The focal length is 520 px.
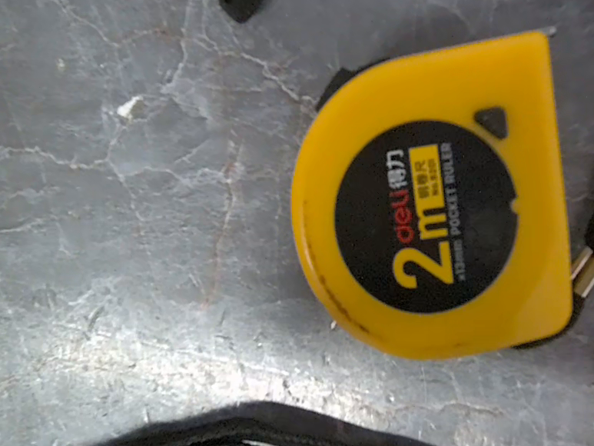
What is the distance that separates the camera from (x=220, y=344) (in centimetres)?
14.3

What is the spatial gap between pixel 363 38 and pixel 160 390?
0.340 ft

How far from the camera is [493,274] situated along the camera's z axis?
3.86 inches

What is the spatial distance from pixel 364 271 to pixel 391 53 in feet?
0.166

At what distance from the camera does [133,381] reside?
5.95 inches

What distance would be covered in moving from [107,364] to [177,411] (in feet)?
0.075

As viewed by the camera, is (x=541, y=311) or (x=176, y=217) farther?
(x=176, y=217)

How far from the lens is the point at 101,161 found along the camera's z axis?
142mm

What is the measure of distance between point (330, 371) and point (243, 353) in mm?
24

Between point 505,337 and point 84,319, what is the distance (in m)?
0.112

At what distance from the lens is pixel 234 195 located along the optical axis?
0.444 feet

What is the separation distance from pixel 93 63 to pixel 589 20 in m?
0.120

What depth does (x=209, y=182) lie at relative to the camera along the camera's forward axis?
136 millimetres

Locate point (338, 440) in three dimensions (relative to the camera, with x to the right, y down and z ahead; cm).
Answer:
(1.2, 5.5, 14.0)

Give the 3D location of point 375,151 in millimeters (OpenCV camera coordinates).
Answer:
(16, -13, 99)

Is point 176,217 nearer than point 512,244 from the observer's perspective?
No

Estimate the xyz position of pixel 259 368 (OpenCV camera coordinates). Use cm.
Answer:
(-0.9, 3.7, 14.2)

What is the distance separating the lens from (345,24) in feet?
0.402

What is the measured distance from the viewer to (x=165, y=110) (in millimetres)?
136

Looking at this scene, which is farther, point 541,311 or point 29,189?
point 29,189

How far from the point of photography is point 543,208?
0.309 ft
